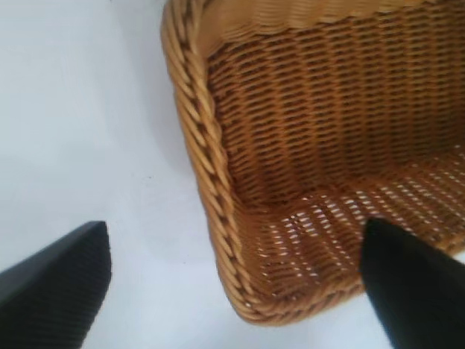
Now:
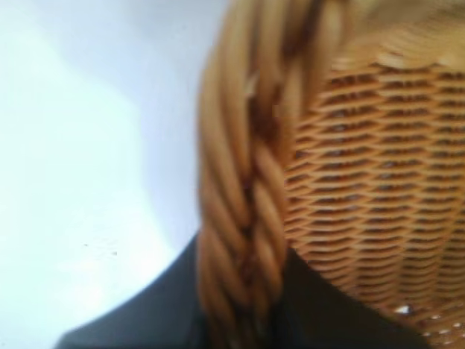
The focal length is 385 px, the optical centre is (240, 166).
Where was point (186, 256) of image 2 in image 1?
on the gripper
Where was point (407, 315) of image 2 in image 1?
[334, 185]
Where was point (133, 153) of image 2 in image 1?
[147, 103]
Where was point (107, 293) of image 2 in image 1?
[144, 199]
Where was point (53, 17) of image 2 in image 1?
[94, 29]
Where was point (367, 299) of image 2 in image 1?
[306, 177]
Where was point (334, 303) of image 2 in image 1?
on the gripper
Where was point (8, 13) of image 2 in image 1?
[71, 30]
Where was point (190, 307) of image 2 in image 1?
on the gripper
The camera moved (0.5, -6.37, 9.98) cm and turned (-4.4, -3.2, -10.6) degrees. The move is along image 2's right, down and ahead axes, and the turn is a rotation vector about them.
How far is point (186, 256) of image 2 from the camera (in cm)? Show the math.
In image 1: it moves with the camera, so can't triangulate
Estimated depth ≈ 9.5 cm
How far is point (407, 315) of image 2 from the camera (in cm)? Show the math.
In image 1: (334, 185)
Lens distortion: small
With the camera's turn undone = (334, 185) rotated by (4.4, 3.2, 10.6) degrees = (354, 175)
Shift in y = 175 - 315 = -140 px
Pixels from centre = 175 - 166 = 9 px
Depth = (focal length × move down - pixels from centre × move ahead) / shift = (385 × (-6.37) - 9 × 9.98) / (-140) = (-2452.45 - 89.82) / (-140) = -2542.27 / (-140) = 18.2 cm
